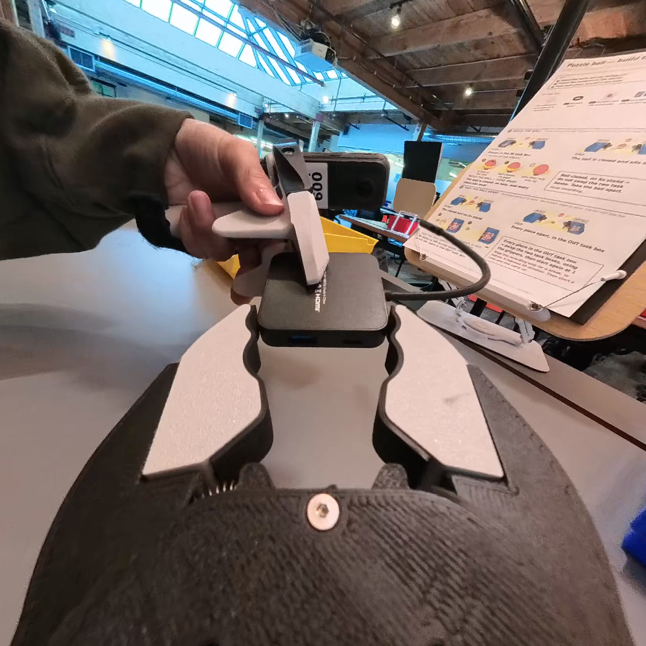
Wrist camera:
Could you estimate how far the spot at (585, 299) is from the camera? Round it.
32 cm

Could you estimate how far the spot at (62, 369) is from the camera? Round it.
21 cm

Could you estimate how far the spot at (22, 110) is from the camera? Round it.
17 cm

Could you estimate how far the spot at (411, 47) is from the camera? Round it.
437 cm

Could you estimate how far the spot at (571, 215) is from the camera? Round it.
37 cm

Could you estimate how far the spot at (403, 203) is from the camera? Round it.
202 cm

